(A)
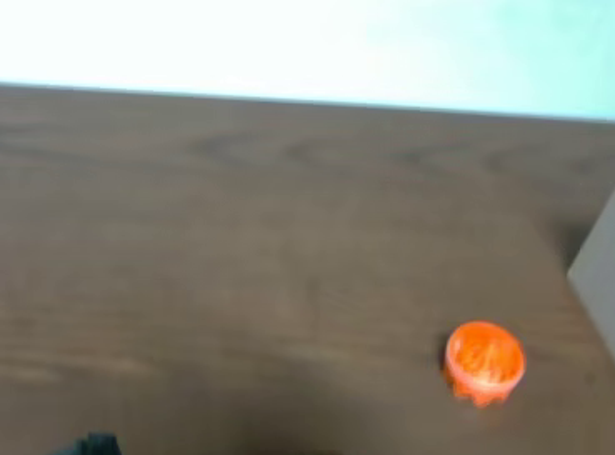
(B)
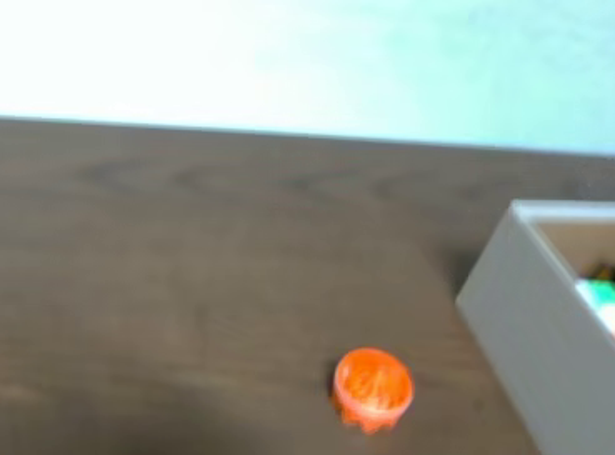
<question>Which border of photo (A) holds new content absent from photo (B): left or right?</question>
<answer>left</answer>
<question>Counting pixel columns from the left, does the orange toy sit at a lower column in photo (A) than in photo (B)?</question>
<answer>no</answer>
